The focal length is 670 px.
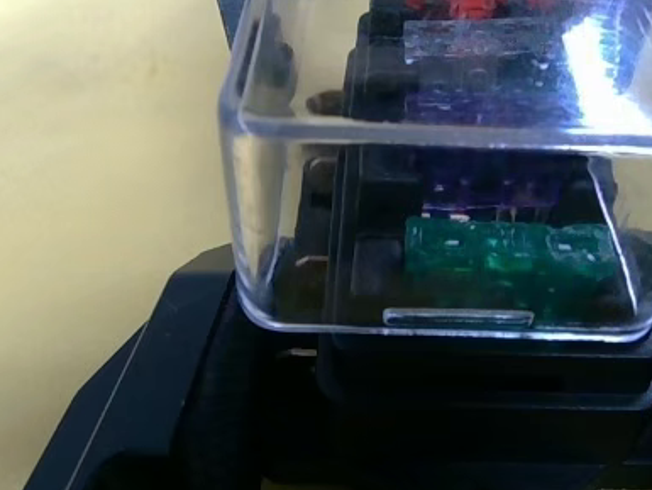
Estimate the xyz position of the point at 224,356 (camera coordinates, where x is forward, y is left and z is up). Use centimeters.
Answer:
(6.8, 1.0, -1.1)

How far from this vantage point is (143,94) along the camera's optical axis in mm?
143

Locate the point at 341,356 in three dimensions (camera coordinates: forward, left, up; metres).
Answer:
(0.067, -0.001, -0.011)

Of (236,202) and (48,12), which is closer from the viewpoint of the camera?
(236,202)

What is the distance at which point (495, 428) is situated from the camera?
2.74 inches

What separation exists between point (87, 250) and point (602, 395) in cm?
8.4

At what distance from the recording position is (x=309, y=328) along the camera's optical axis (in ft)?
0.211

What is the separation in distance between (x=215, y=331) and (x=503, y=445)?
0.033 meters

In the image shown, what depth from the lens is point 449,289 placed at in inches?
2.43

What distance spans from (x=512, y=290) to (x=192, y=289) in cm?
3.4

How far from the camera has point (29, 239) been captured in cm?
11.8

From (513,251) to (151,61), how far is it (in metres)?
0.115

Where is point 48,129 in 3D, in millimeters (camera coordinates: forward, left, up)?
(138, 56, 23)

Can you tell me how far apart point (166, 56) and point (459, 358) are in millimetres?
113

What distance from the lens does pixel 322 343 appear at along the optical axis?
0.225 feet

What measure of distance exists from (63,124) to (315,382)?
0.303 ft

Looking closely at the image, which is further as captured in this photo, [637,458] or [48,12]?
[48,12]

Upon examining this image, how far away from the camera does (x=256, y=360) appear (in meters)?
0.077

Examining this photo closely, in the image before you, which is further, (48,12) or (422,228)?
(48,12)

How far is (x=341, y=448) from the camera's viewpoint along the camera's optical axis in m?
0.074

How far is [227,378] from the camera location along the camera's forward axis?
68 mm
